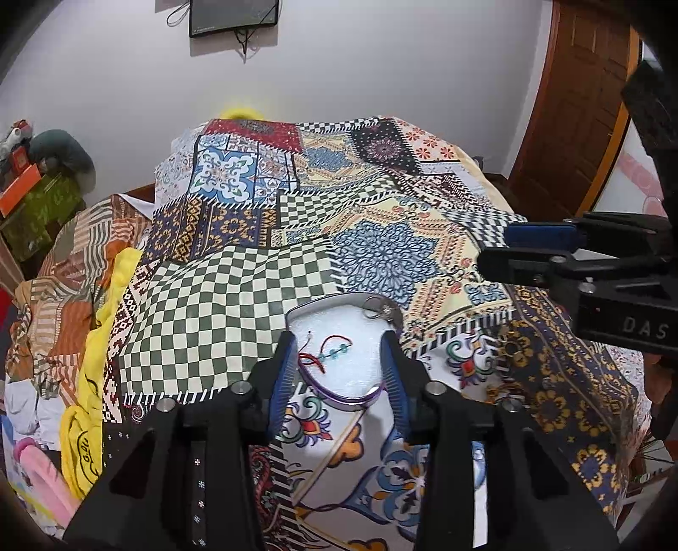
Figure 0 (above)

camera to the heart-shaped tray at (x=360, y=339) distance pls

about 8.5 inches

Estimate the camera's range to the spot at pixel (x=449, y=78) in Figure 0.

about 45.2 inches

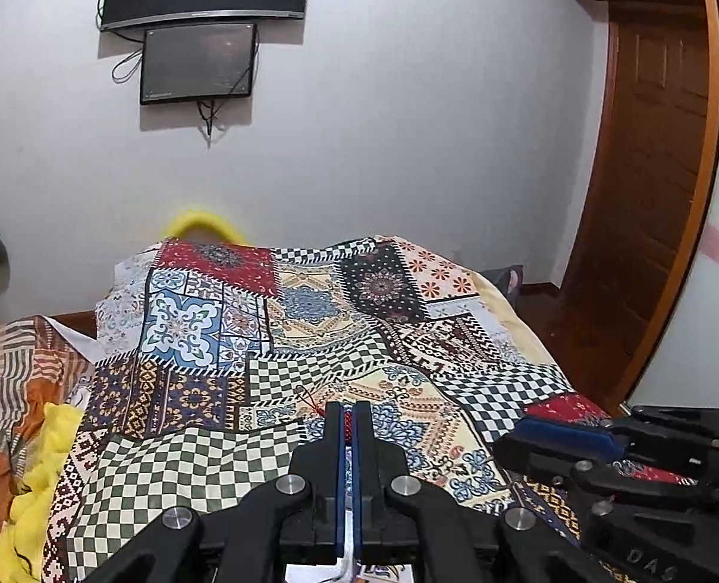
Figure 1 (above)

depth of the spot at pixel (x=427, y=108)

about 55.2 inches

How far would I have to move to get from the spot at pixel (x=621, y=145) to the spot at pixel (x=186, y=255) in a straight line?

about 84.2 inches

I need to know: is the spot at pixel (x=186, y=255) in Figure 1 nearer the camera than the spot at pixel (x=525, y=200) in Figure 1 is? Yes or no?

yes

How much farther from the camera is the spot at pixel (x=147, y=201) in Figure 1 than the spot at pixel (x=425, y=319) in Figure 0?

37.1 inches

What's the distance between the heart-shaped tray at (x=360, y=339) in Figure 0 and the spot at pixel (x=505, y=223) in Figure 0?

about 12.6 inches

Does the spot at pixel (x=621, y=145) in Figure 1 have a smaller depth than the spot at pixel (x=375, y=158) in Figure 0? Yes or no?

no

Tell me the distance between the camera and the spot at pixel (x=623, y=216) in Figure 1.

about 63.1 inches

